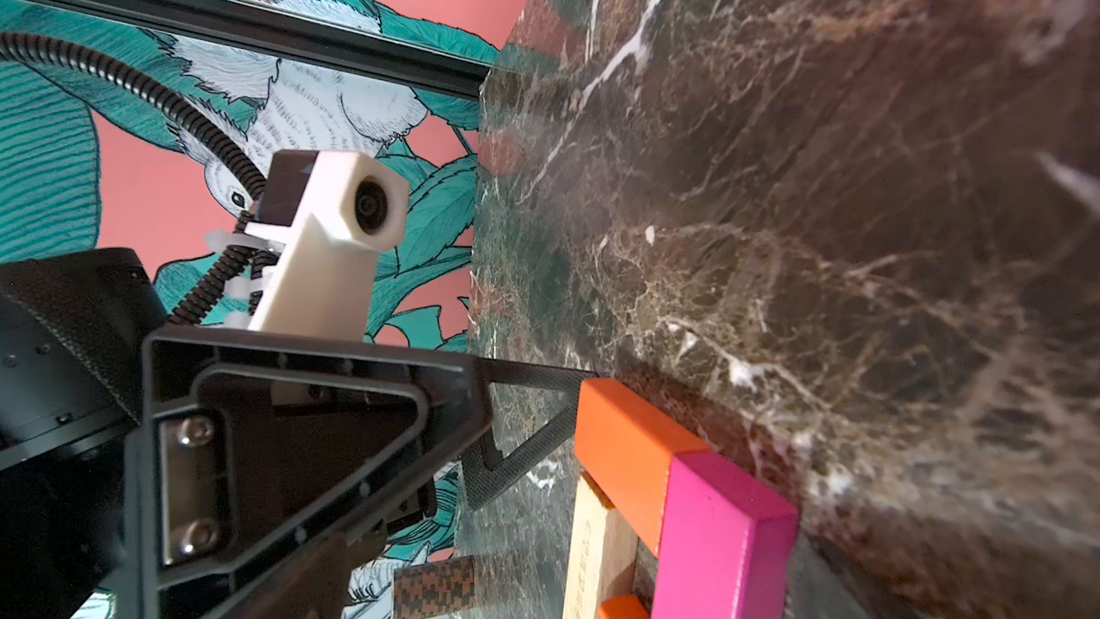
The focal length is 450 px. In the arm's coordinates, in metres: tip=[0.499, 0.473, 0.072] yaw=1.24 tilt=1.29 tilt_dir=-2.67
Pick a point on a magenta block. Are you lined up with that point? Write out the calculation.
Magenta block: at (720, 555)
Going straight down, the gripper lands at: (697, 544)
Error right in the picture ≈ 0.008 m
Error up in the picture ≈ -0.001 m
Picture right, in the arm's axes = (cos(yaw), sin(yaw)) = (cos(1.24), sin(1.24)) = (0.325, 0.946)
Picture up, in the arm's axes = (-sin(yaw), cos(yaw)) = (-0.946, 0.325)
Move = error right · picture right + error up · picture up = 0.008 · (0.325, 0.946) + (-0.001) · (-0.946, 0.325) = (0.004, 0.007) m
New position = tip + move = (0.499, 0.473) + (0.004, 0.007) = (0.503, 0.480) m
Length of the move = √(0.004² + 0.007²) = 0.008 m
Lined up (within 0.02 m)? 0.008 < 0.02, so yes
